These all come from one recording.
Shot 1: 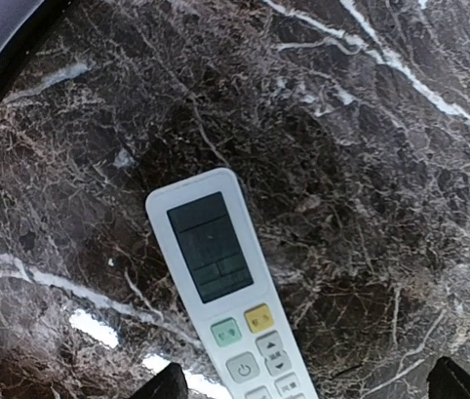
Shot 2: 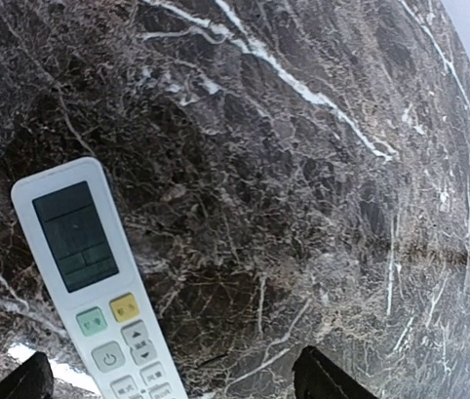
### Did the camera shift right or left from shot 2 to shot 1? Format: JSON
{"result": "left"}

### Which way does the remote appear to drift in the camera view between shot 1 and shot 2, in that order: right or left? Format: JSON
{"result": "left"}

